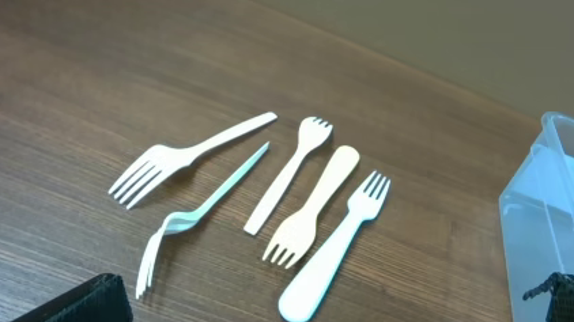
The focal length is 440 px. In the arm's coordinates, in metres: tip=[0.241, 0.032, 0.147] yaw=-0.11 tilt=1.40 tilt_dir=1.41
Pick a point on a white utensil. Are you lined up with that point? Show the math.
White utensil: pixel (293, 238)
Spot straight below the gripper: below the image
Gap right in the image: about 0.019 m
Gap up in the image: about 0.152 m
Image right, in the arm's axes = (cos(yaw), sin(yaw)) = (cos(-0.11), sin(-0.11)) = (0.994, -0.110)
Image up, in the arm's axes = (-sin(yaw), cos(yaw)) = (0.110, 0.994)
Move = gap right * image right + gap up * image up = 0.019 * (0.994, -0.110) + 0.152 * (0.110, 0.994) = (0.036, 0.149) m
New position = tip + move = (0.241, 0.032) + (0.036, 0.149) = (0.277, 0.181) m
Distance to move = sqrt(0.036^2 + 0.149^2) = 0.153 m
Lined up (within 0.02 m)? 0.153 >= 0.02, so no
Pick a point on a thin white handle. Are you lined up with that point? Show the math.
Thin white handle: pixel (302, 296)
Spot straight below the gripper: below the image
Gap right in the image: about 0.030 m
Gap up in the image: about 0.108 m
Image right, in the arm's axes = (cos(yaw), sin(yaw)) = (cos(-0.11), sin(-0.11)) = (0.994, -0.110)
Image up, in the arm's axes = (-sin(yaw), cos(yaw)) = (0.110, 0.994)
Move = gap right * image right + gap up * image up = 0.030 * (0.994, -0.110) + 0.108 * (0.110, 0.994) = (0.042, 0.104) m
New position = tip + move = (0.241, 0.032) + (0.042, 0.104) = (0.283, 0.136) m
Distance to move = sqrt(0.042^2 + 0.104^2) = 0.112 m
Lined up (within 0.02 m)? 0.112 >= 0.02, so no
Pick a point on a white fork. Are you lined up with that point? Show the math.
White fork: pixel (163, 159)
Spot straight below the gripper: below the image
Gap right in the image: about -0.082 m
Gap up in the image: about 0.187 m
Image right, in the arm's axes = (cos(yaw), sin(yaw)) = (cos(-0.11), sin(-0.11)) = (0.994, -0.110)
Image up, in the arm's axes = (-sin(yaw), cos(yaw)) = (0.110, 0.994)
Move = gap right * image right + gap up * image up = -0.082 * (0.994, -0.110) + 0.187 * (0.110, 0.994) = (-0.061, 0.195) m
New position = tip + move = (0.241, 0.032) + (-0.061, 0.195) = (0.180, 0.227) m
Distance to move = sqrt((-0.061)^2 + 0.195^2) = 0.204 m
Lined up (within 0.02 m)? 0.204 >= 0.02, so no
